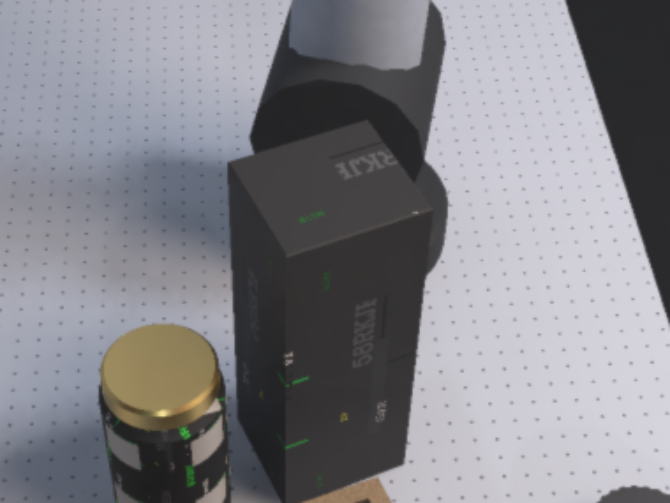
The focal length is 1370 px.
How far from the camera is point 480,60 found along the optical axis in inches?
40.91

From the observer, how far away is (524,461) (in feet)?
2.59

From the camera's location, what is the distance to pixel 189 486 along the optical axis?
69.7 centimetres

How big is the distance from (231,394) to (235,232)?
167 millimetres

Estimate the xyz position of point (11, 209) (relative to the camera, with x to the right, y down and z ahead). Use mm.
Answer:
(-218, -29, 918)

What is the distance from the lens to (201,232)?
0.91 meters

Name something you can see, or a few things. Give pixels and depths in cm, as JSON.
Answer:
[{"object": "jar", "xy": [166, 433], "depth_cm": 66.5}, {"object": "box", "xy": [327, 307], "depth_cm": 65.1}]

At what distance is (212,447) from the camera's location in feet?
2.26

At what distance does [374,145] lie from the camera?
0.66m

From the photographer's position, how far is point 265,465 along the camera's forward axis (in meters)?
0.77

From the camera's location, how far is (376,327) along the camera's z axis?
0.68 m

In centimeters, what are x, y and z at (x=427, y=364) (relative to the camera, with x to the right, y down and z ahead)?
(5.6, 6.9, 83.6)
